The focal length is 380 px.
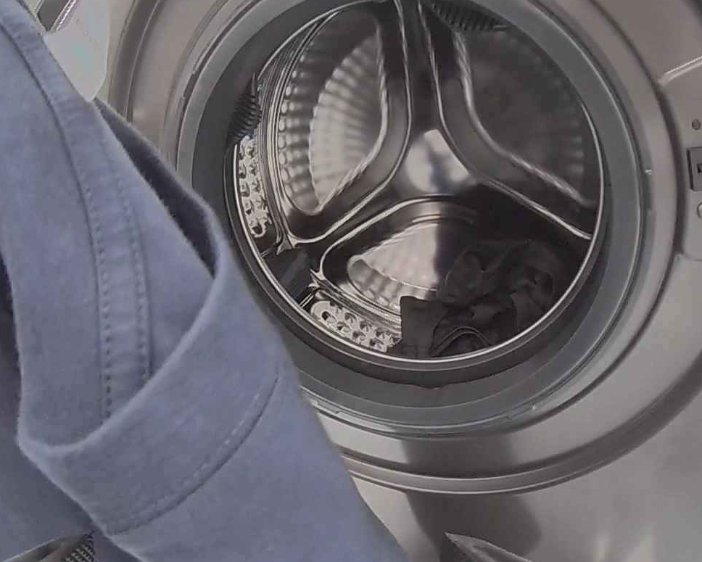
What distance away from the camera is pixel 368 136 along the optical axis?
0.50 meters

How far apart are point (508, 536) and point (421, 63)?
20.54 inches

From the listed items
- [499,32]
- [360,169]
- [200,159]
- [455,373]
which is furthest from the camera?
[360,169]

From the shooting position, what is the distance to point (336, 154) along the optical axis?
0.53 m

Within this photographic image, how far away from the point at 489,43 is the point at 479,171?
0.15m

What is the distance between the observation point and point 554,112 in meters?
0.43

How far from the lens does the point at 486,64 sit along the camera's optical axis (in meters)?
0.43

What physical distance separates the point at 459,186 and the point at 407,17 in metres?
0.22

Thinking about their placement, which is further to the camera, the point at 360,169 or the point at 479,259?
the point at 360,169

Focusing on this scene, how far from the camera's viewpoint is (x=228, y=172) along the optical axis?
1.025 feet

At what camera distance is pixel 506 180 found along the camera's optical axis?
1.538 feet

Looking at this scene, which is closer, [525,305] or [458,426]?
[458,426]

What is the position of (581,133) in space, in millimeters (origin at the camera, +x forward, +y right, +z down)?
(428, 280, -181)

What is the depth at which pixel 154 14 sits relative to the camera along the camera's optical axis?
0.746 feet

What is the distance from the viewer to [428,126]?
468 mm

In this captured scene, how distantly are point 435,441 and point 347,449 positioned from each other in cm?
9.2

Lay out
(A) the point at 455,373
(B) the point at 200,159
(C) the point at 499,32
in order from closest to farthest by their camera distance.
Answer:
(B) the point at 200,159 → (A) the point at 455,373 → (C) the point at 499,32

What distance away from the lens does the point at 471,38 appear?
0.43 m

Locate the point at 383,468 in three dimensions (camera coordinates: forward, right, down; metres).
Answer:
(0.331, 0.036, 0.174)

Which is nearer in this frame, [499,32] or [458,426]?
[458,426]

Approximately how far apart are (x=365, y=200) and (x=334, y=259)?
11.2 centimetres

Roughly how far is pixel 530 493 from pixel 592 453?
0.07 metres

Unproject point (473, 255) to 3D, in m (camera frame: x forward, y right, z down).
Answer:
(0.397, 0.127, -0.028)
